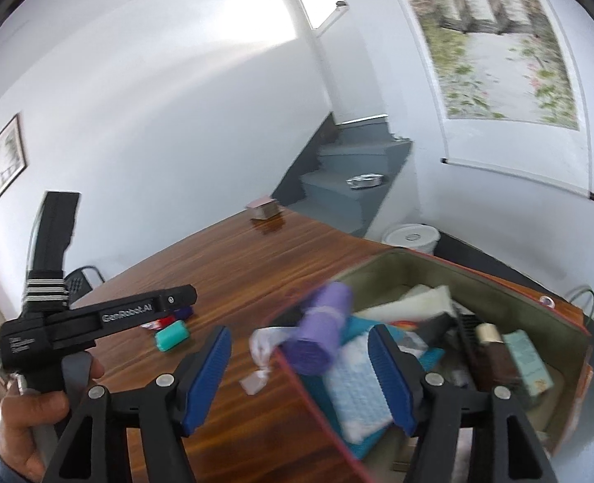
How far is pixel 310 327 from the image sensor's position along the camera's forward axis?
16.7 cm

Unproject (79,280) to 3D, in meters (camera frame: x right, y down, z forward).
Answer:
(-1.803, 0.270, 1.522)

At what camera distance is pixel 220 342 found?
0.326 ft

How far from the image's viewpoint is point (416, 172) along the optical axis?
1.333 meters

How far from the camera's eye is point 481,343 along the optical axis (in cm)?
13.2

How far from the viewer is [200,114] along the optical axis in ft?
5.576

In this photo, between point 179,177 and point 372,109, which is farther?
point 179,177

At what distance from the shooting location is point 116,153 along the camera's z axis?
1.540m

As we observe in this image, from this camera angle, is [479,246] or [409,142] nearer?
[479,246]

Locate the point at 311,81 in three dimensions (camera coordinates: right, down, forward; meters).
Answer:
(0.117, -1.382, 1.888)

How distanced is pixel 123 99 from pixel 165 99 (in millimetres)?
363

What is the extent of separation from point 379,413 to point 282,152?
2079 millimetres

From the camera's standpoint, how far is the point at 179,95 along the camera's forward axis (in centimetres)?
158.9

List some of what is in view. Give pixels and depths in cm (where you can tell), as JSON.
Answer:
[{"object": "purple roll", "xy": [325, 328], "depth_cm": 16.6}, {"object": "dark brown bottle", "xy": [494, 353], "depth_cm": 11.5}, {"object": "hanging scroll painting", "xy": [507, 51]}, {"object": "red-rimmed storage box", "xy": [461, 278], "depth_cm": 20.5}, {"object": "white-and-blue packet", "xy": [358, 390], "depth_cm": 12.7}, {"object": "pale green carton", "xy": [527, 361]}]

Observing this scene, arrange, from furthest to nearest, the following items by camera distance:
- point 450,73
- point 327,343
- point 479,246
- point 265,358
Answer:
point 479,246 > point 450,73 > point 265,358 > point 327,343

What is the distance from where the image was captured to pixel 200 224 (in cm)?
194.7

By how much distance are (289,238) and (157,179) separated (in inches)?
65.69

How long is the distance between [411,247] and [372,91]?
1.106 meters
